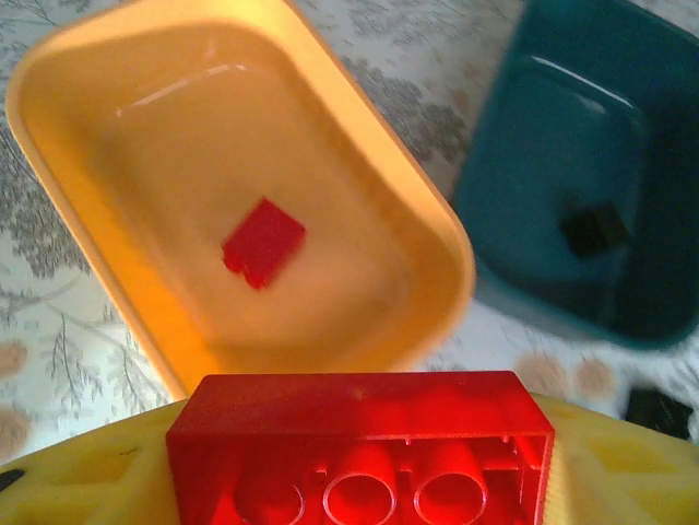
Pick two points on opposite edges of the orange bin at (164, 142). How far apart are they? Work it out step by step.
Real size ≈ 15.9 cm
Edge pixels: (102, 280), (372, 112)
Apparent size = √((372 - 102)² + (280 - 112)²) = 318 px
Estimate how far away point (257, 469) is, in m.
0.069
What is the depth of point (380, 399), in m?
0.076
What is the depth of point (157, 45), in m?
0.253
